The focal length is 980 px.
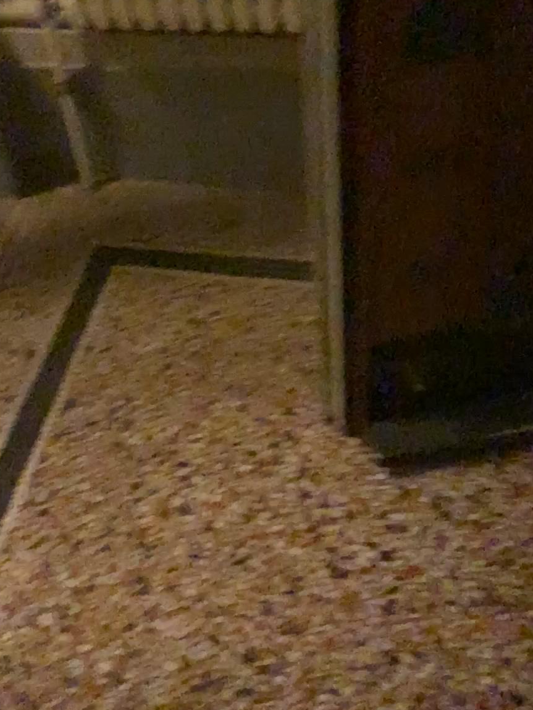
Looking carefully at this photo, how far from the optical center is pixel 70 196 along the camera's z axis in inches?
85.3

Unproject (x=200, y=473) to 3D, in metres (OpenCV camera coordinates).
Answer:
(-0.11, 0.20, 1.66)

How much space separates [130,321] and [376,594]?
0.72m

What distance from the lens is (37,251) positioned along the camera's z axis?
205 cm

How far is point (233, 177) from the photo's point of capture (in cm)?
211

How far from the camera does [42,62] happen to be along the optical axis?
197 cm

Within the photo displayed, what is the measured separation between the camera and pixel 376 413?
1.59m

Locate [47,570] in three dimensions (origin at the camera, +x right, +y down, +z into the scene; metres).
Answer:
(-0.34, 0.33, 1.54)

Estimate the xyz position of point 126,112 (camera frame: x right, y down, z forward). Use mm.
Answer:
(-295, -510, 2032)

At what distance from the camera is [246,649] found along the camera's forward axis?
145cm

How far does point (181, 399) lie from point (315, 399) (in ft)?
0.78

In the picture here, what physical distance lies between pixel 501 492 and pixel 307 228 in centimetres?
63

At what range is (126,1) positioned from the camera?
178cm

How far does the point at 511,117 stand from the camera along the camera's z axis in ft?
3.92

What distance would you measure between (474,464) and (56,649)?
2.33ft

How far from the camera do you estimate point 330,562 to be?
5.04 feet
